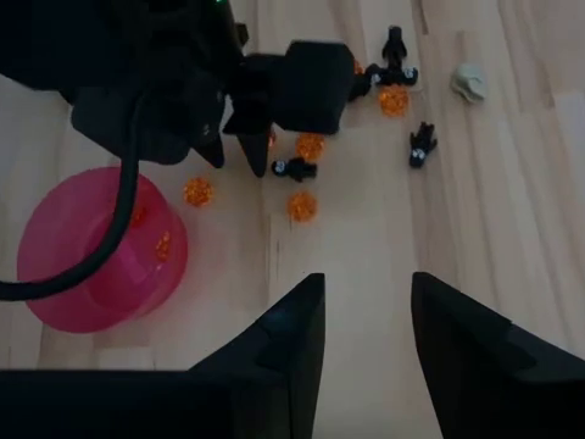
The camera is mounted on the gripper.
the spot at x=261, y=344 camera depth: 0.067m
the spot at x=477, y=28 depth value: 0.321m
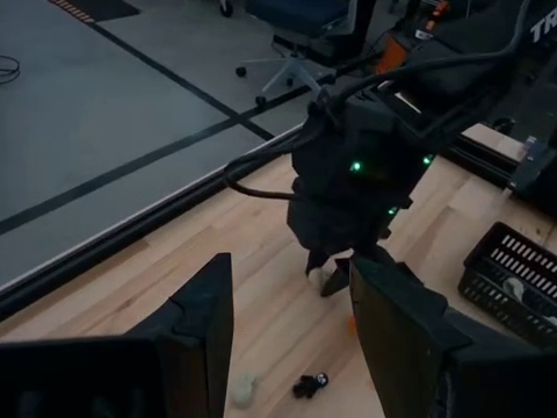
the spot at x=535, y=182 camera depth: 0.599m
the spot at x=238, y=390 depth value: 0.350m
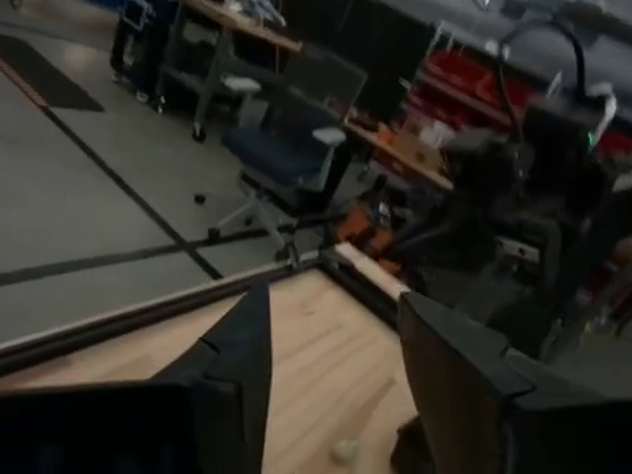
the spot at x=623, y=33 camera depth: 3.893m
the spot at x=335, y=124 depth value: 2.703m
